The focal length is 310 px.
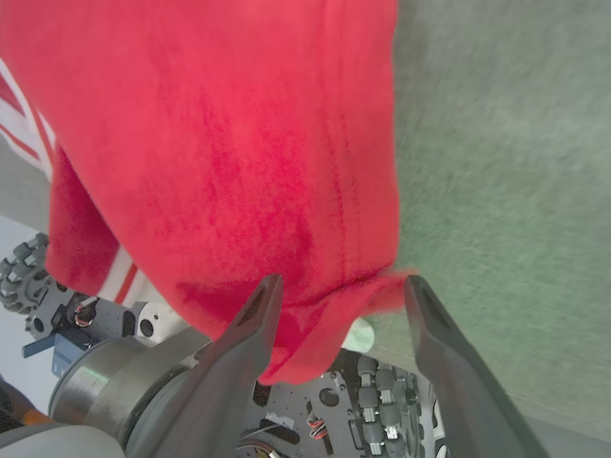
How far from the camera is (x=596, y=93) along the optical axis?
0.08 metres

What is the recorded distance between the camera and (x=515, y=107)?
0.09 meters

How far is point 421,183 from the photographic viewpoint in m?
0.12

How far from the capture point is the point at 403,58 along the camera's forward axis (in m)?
0.10

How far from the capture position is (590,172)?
0.09 m

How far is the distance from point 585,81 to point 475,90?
2.9cm

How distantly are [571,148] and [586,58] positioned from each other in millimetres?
25

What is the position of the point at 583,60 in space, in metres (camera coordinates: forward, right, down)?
(0.077, 0.076, -0.047)

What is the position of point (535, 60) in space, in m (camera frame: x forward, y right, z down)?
(0.081, 0.065, -0.048)

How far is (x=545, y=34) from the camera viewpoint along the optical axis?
0.259ft

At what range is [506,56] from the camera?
84 millimetres

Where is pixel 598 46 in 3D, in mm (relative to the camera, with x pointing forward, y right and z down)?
(75, 80, -50)

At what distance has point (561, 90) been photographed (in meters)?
0.08

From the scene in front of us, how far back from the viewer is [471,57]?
0.09m
